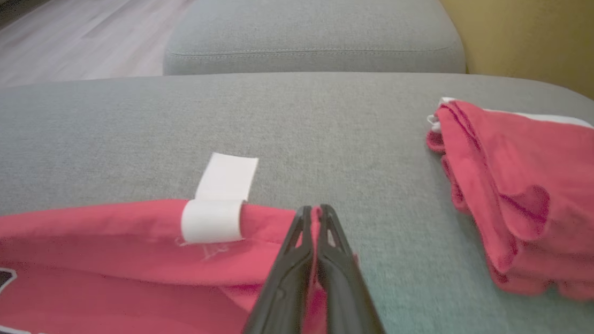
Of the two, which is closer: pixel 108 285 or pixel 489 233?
pixel 489 233

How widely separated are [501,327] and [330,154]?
0.16 meters

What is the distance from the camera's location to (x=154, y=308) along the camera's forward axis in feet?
0.48

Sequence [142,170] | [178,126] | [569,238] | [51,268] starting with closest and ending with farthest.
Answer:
1. [569,238]
2. [51,268]
3. [142,170]
4. [178,126]

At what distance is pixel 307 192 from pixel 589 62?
484 millimetres

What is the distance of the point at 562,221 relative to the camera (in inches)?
4.15

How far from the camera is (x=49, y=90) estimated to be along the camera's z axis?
34.6 centimetres

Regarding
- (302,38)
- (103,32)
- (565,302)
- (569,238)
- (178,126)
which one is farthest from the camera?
(103,32)

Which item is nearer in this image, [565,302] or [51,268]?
[565,302]

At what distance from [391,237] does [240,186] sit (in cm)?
11.2

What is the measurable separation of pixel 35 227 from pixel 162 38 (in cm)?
149.2

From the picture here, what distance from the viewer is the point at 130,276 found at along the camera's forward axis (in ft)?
0.47

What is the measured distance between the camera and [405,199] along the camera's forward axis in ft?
0.60

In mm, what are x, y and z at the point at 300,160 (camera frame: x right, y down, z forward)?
(3, -5, 213)

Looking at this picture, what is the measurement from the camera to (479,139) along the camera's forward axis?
15.5cm

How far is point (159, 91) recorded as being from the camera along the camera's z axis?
0.32m

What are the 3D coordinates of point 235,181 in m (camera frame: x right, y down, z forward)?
(-0.045, 0.011, 0.197)

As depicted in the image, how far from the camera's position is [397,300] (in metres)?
0.14

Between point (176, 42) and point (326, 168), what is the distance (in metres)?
0.44

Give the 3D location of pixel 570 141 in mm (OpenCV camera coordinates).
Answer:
(208, -20, 184)

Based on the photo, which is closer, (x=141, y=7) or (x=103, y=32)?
(x=103, y=32)

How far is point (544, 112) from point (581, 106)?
0.07 m

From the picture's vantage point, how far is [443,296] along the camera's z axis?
5.50 inches
